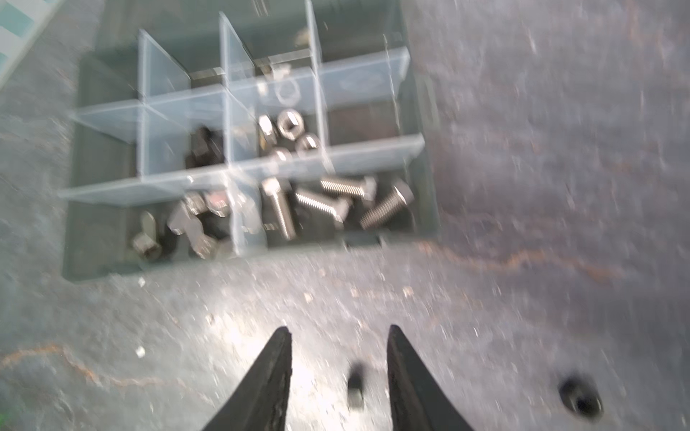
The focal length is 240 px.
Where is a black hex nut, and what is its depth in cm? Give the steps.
Position in the image: (580, 399)
Endpoints: (567, 409), (594, 386)
Size in the image = sqrt((594 - 567)**2 + (409 - 386)**2) = 35 px
Real size ~ 2.7 cm
Depth = focal length * real size / size in the image = 240 * 2.7 / 35 = 18.5 cm
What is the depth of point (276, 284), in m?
0.223
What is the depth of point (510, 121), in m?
0.222
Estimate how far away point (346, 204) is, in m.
0.201
